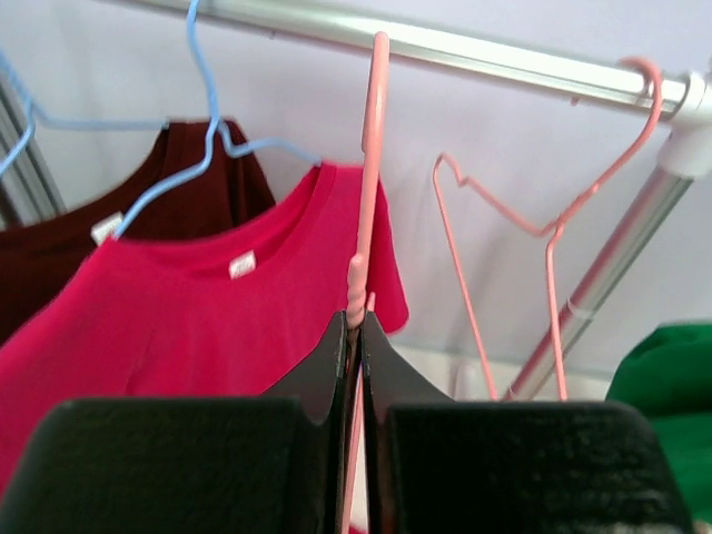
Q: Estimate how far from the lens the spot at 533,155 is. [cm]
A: 49.4 cm
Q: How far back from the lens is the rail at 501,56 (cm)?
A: 21.2 cm
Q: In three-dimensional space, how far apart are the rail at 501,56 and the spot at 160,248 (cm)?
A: 22.6 cm
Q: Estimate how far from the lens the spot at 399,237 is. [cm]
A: 59.9 cm
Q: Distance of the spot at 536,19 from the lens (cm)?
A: 40.0 cm
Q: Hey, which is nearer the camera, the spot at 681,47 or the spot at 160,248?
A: the spot at 160,248
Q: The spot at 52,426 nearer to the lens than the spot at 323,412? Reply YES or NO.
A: YES
